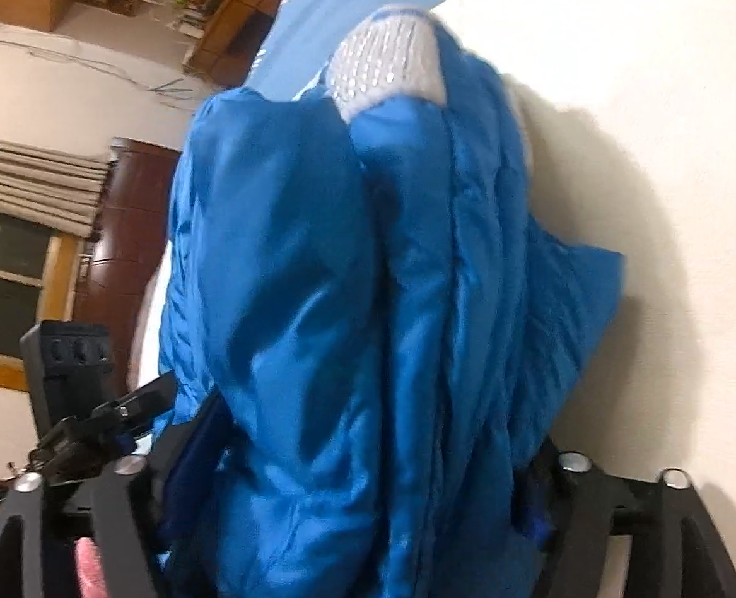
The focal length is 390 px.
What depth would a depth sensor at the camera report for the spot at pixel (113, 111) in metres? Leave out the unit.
1.80
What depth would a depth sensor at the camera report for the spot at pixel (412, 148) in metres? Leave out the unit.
0.08
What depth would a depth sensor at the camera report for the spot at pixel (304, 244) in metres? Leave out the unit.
0.07
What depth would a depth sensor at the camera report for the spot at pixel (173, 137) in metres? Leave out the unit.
2.08
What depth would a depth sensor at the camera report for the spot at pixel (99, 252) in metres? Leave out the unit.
1.81
